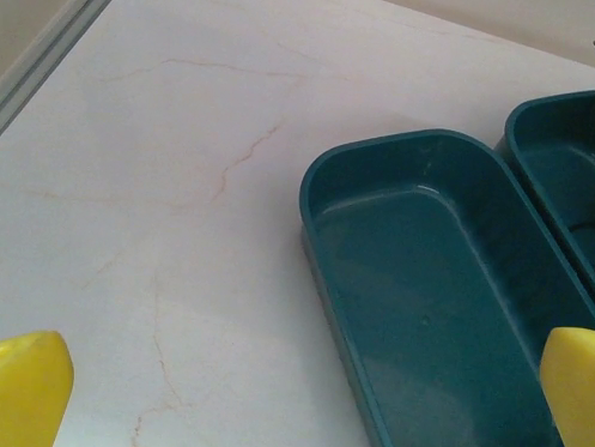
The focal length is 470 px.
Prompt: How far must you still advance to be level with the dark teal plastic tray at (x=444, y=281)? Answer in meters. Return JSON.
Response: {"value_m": 0.223}

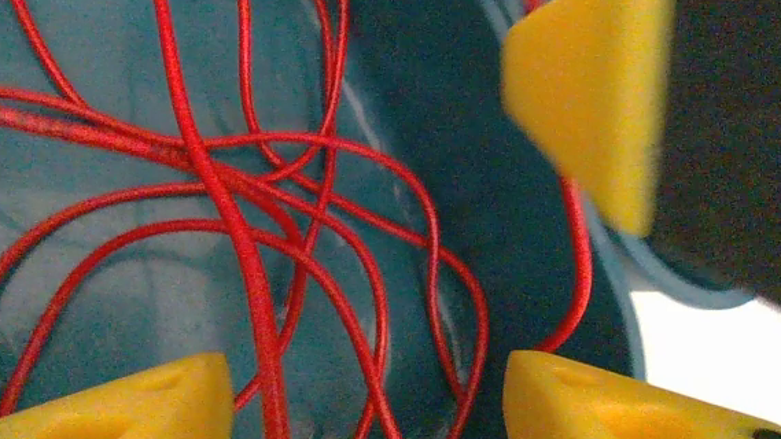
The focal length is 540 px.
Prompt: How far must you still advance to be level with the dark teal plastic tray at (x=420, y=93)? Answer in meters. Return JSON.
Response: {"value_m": 0.106}

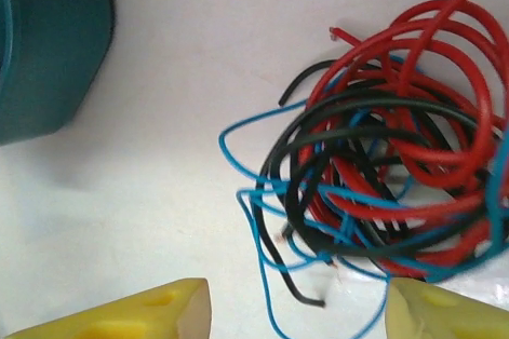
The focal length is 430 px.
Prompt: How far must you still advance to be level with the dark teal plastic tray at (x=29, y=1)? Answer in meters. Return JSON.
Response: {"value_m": 0.143}

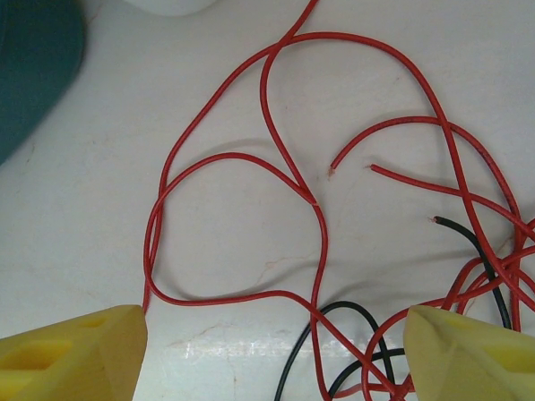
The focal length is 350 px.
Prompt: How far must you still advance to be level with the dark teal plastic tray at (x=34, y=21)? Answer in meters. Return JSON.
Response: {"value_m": 0.101}

